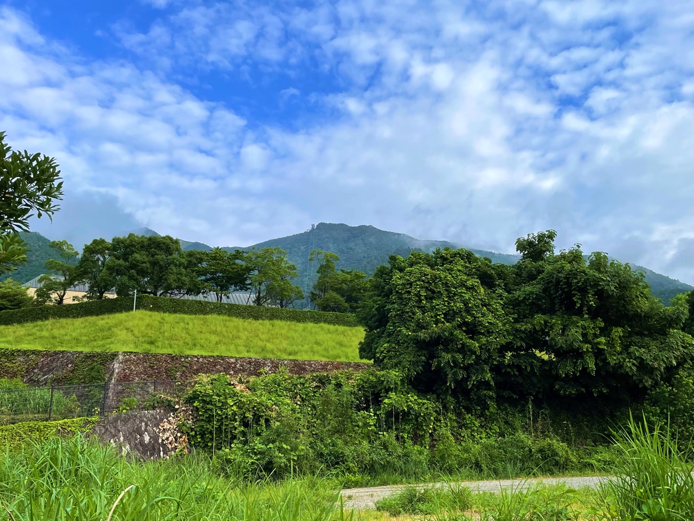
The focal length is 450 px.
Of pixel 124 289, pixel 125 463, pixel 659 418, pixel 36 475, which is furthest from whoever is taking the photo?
pixel 124 289

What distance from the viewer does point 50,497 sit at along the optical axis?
265cm

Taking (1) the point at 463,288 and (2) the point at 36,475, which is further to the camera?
(1) the point at 463,288

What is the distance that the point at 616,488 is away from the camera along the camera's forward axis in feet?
11.1

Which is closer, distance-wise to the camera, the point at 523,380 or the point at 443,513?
the point at 443,513

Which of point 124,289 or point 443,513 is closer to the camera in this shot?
point 443,513

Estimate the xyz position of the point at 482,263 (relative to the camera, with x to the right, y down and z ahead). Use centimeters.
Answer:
(400, 9, 1334)

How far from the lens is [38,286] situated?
6412cm

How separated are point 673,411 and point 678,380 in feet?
2.70

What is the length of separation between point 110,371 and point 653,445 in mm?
19255

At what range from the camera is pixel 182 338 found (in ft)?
78.7

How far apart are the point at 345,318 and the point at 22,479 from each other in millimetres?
30546

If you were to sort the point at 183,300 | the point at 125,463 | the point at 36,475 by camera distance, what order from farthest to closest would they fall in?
the point at 183,300
the point at 125,463
the point at 36,475

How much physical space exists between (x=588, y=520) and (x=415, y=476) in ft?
15.6

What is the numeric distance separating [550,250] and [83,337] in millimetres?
21755

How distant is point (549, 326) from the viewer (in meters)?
11.4

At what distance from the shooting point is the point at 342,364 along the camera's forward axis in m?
23.7

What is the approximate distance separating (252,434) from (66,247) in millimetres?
47112

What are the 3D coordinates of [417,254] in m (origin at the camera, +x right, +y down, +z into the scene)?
(2.17, -0.20, 13.82)

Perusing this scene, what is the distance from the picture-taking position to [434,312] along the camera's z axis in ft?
39.3

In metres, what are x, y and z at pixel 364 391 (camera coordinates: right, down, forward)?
(0.42, 3.17, 10.89)

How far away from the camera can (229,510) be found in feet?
9.41

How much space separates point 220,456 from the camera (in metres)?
7.58
